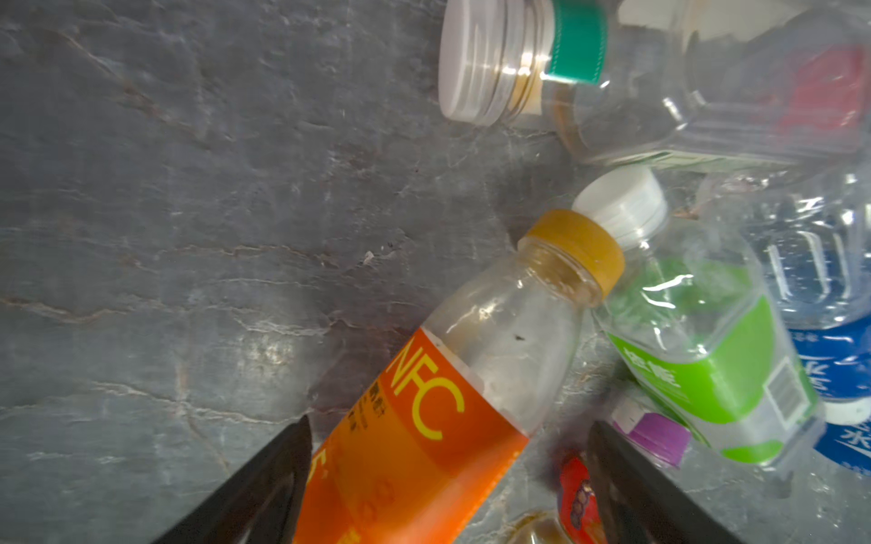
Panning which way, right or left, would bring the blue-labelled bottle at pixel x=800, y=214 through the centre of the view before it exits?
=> right
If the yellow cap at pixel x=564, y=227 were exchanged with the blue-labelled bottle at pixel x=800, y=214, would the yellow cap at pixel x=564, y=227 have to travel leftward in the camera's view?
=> no
